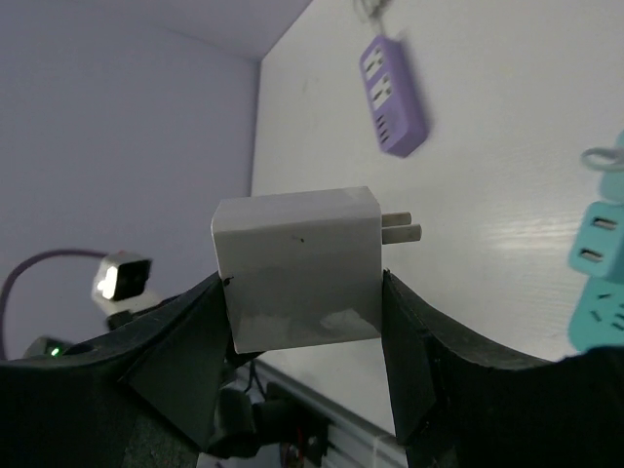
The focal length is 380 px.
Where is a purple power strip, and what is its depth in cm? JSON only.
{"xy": [397, 112], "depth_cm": 43.3}
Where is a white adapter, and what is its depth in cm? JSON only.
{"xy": [299, 253], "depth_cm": 12.4}
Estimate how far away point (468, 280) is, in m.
0.364
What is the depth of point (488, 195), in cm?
35.3
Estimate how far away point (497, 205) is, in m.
0.345
